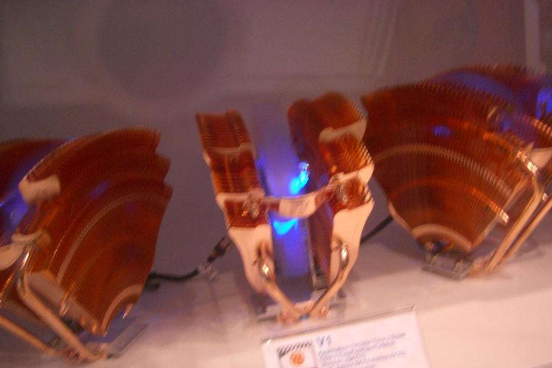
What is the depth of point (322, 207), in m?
0.362
